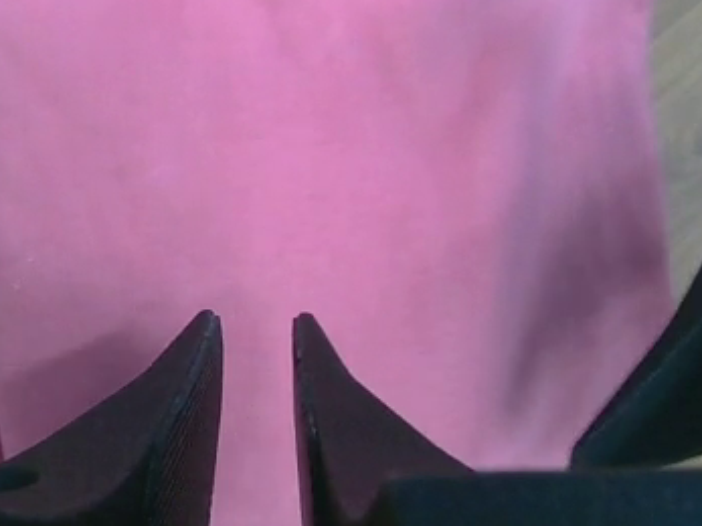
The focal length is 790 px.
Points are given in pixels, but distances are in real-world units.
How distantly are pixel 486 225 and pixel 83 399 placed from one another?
0.142 m

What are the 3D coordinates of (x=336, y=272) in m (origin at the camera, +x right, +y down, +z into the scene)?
(-0.004, 0.002, 0.229)

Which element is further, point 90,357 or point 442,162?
point 442,162

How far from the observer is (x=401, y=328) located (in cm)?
24.4

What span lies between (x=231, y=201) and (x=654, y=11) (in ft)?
0.728

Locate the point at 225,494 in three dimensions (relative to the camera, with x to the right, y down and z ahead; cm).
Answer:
(-3.3, 6.0, 20.6)

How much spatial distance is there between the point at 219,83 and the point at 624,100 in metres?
0.178

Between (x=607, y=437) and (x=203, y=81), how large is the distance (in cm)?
13.2

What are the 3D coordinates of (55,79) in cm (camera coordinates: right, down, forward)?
(-6.7, -4.2, 17.4)

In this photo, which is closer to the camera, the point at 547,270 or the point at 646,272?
the point at 547,270

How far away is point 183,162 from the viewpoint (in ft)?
0.648

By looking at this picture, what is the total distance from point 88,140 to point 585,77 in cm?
19.2

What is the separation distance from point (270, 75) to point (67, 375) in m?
0.094

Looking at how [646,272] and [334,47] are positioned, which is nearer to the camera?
[334,47]

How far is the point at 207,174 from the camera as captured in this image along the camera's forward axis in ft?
0.662

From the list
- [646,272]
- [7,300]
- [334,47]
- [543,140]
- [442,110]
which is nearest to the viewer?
[7,300]

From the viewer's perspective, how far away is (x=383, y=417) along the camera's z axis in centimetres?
9.5

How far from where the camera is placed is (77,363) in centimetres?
18.1

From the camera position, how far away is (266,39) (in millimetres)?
210

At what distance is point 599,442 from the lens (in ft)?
0.635

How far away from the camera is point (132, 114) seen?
0.187 m

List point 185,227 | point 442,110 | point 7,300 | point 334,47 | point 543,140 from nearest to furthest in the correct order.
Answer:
point 7,300
point 185,227
point 334,47
point 442,110
point 543,140

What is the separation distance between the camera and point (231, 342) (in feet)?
0.683
